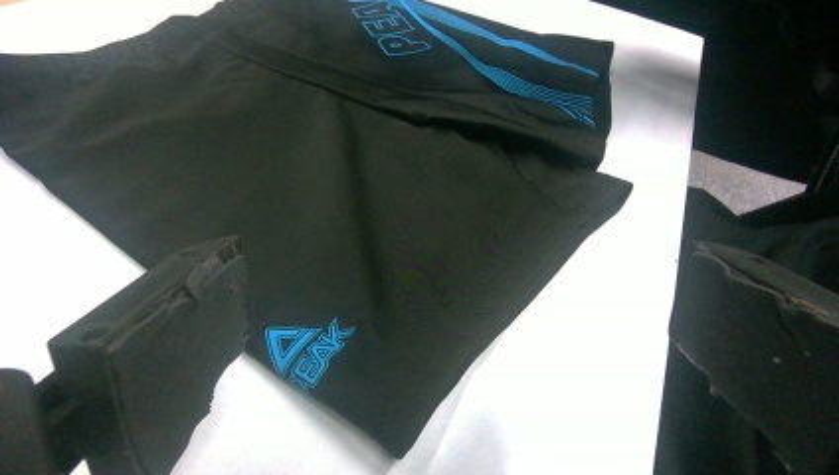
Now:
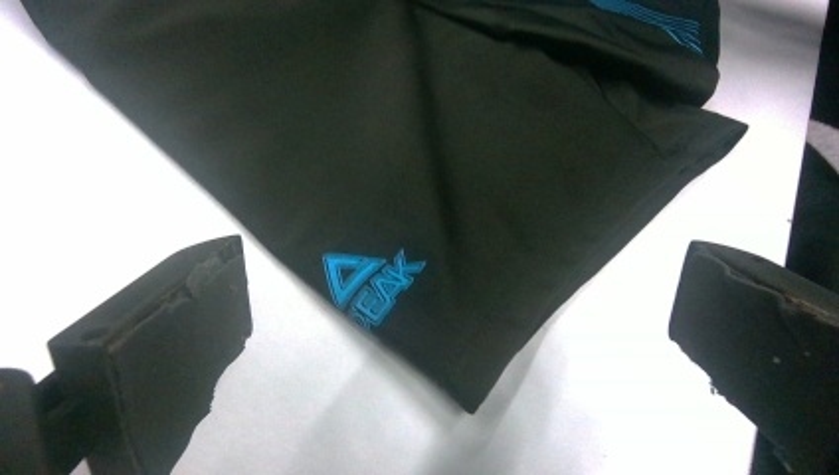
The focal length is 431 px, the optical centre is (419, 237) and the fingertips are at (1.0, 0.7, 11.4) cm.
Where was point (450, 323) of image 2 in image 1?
[378, 379]
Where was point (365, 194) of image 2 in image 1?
[302, 272]
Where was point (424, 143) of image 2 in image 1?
[355, 221]
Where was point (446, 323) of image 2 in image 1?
[374, 379]
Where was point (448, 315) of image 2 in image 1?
[376, 372]
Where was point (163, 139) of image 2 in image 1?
[116, 235]
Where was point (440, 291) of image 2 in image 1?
[368, 352]
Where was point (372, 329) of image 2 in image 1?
[310, 391]
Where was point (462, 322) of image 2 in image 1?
[389, 377]
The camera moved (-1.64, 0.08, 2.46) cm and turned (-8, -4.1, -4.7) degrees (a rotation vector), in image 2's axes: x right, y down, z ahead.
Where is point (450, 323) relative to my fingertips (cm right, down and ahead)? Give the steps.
In image 1: (378, 379)
Lens distortion: small
Without the rotation = (378, 379) rotated by (8, 4.1, 4.7) degrees = (401, 312)
Disparity in x = 401 − 450 = -49 px
Pixels from centre = 401 − 419 = -18 px
Depth = (focal length × move right − pixels from centre × move ahead) / disparity = (431 × (-1.64) − (-18) × 2.46) / (-49) = (-706.84 − (-44.28)) / (-49) = -662.56 / (-49) = 13.5 cm
Right of the camera = (x − centre x) × depth / focal length = (450 − 419) × 13.5 / 431 = 1.0 cm
Down from the camera = (y − centre y) × depth / focal length = (323 − 237) × 13.5 / 431 = 2.7 cm
Offset = (right, down, depth) − fingertips = (1.0, 2.7, 13.5) − (1.0, 0.7, 11.4) = (0.0, 2.0, 2.1) cm
Would closing now pinch that exact spot? no
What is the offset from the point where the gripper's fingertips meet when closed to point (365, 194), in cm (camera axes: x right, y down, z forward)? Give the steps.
In image 1: (302, 272)
Lens distortion: small
Without the rotation = (302, 272) rotated by (8, 4.1, 4.7) degrees = (335, 203)
Disparity in x = 335 − 365 = -30 px
Pixels from centre = 335 − 419 = -84 px
Depth = (focal length × move right − pixels from centre × move ahead) / disparity = (431 × (-1.64) − (-84) × 2.46) / (-30) = (-706.84 − (-206.64)) / (-30) = -500.2 / (-30) = 16.7 cm
Right of the camera = (x − centre x) × depth / focal length = (365 − 419) × 16.7 / 431 = -2.1 cm
Down from the camera = (y − centre y) × depth / focal length = (194 − 237) × 16.7 / 431 = -1.7 cm
Offset = (right, down, depth) − fingertips = (-2.1, -1.7, 16.7) − (1.0, 0.7, 11.4) = (-3.1, -2.4, 5.3) cm
Would closing now pinch that exact spot? no
